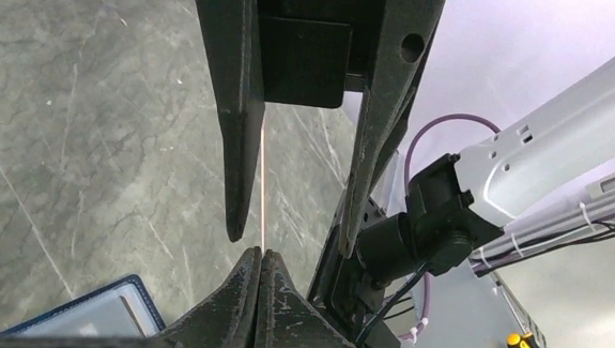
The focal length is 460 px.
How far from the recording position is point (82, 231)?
0.275 m

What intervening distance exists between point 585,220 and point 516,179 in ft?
1.325

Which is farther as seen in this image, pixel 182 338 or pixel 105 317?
pixel 105 317

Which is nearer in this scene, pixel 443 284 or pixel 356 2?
pixel 356 2

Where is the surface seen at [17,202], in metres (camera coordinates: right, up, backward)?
(-0.165, -0.016, -0.253)

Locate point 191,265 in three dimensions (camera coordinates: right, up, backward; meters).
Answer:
(-0.084, -0.066, -0.328)

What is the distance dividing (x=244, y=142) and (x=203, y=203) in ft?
0.677

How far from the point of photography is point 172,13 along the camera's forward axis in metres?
0.462

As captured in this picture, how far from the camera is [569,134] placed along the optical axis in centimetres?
35.3

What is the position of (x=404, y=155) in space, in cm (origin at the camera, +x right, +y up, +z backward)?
(15.6, 2.8, -76.0)

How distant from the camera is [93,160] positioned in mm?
306

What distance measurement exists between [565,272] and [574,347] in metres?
0.243

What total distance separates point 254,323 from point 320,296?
348 millimetres

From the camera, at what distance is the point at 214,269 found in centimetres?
34.2

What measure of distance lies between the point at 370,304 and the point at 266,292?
0.376 meters

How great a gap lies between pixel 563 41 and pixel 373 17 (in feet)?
1.761

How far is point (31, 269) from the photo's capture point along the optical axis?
0.240 m

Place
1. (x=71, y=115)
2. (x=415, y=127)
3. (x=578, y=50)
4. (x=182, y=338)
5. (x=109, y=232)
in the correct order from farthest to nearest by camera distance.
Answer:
(x=415, y=127)
(x=578, y=50)
(x=71, y=115)
(x=109, y=232)
(x=182, y=338)

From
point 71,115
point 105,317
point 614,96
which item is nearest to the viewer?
point 105,317

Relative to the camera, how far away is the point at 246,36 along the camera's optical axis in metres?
0.165

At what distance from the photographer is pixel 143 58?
0.398 m

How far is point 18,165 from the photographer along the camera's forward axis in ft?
0.867

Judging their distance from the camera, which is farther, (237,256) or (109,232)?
(237,256)
